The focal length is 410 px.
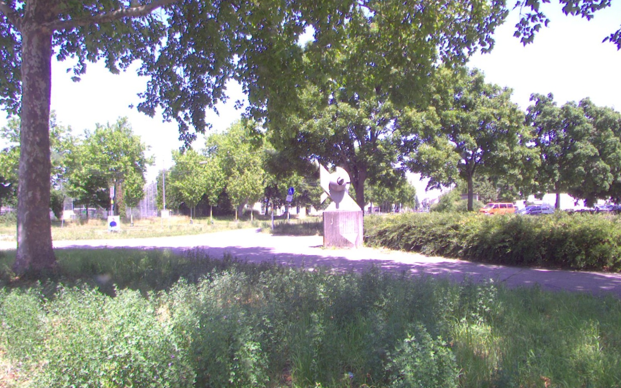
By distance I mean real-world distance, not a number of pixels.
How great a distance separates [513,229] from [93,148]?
2156 inches

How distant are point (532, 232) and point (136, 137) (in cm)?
5287

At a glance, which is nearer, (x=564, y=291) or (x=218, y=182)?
(x=564, y=291)

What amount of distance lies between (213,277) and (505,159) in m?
26.7

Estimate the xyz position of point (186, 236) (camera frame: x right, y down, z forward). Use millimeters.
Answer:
(-7900, 2585, 26010)

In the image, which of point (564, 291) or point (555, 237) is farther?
point (555, 237)

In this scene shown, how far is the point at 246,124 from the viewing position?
893 cm

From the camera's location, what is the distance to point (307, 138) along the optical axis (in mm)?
26193

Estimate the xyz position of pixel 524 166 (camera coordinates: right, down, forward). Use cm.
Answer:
(1482, -183, 2849)

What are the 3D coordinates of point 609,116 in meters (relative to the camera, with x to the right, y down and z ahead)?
(20.33, -5.06, 28.16)

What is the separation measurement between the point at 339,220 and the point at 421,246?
3392mm

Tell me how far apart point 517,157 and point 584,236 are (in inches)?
744

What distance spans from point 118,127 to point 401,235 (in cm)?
5207

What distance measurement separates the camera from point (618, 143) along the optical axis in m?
28.9

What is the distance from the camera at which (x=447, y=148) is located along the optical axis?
2328 centimetres

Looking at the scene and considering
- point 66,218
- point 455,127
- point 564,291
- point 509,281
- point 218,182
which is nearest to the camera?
point 564,291

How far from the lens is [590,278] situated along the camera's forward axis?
8.51m

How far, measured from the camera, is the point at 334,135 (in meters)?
23.5

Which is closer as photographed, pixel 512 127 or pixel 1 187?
pixel 512 127

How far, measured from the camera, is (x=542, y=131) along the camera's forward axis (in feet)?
107

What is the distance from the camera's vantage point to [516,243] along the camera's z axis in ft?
33.9

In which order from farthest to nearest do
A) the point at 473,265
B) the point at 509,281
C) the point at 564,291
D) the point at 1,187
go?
the point at 1,187 → the point at 473,265 → the point at 509,281 → the point at 564,291

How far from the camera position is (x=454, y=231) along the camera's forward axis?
1244 cm
